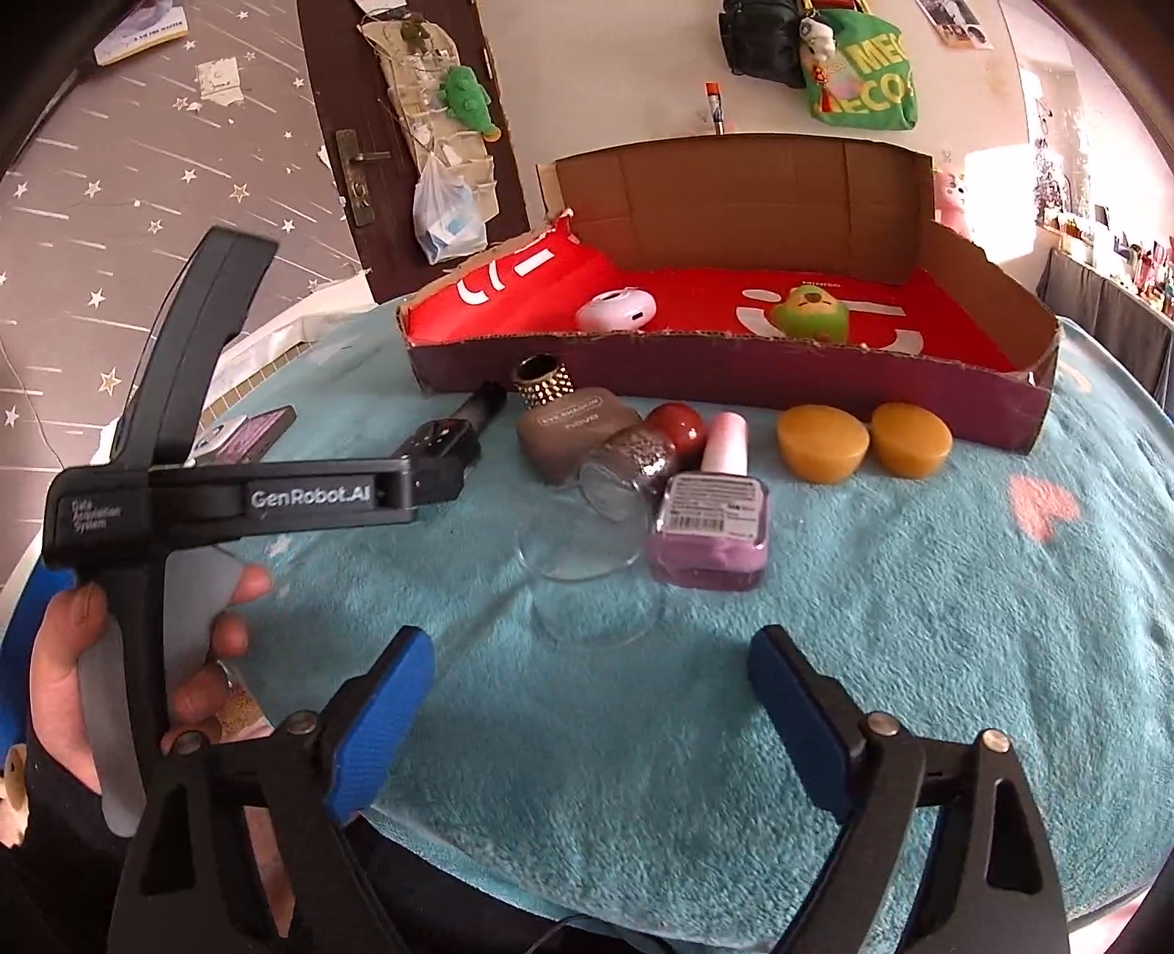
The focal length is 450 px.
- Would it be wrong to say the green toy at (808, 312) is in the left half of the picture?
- Yes
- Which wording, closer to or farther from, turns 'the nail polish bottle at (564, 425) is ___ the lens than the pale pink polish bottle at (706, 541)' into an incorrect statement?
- Closer to
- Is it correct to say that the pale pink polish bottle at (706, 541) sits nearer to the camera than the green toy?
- Yes
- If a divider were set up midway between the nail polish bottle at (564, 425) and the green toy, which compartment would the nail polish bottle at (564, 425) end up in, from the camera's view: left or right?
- Left
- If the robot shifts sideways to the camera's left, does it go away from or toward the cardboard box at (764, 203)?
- Away from
